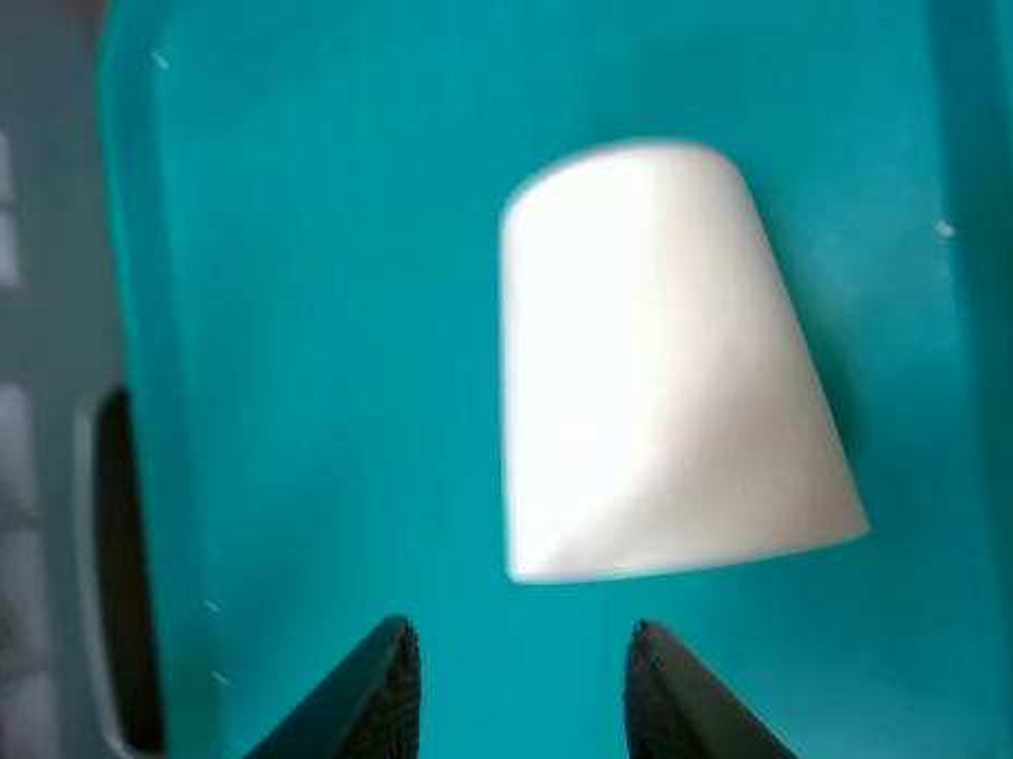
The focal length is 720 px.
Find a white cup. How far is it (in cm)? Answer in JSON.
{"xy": [680, 471], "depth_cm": 14.3}
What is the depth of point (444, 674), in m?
0.239
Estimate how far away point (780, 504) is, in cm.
14.3
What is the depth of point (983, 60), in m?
0.151
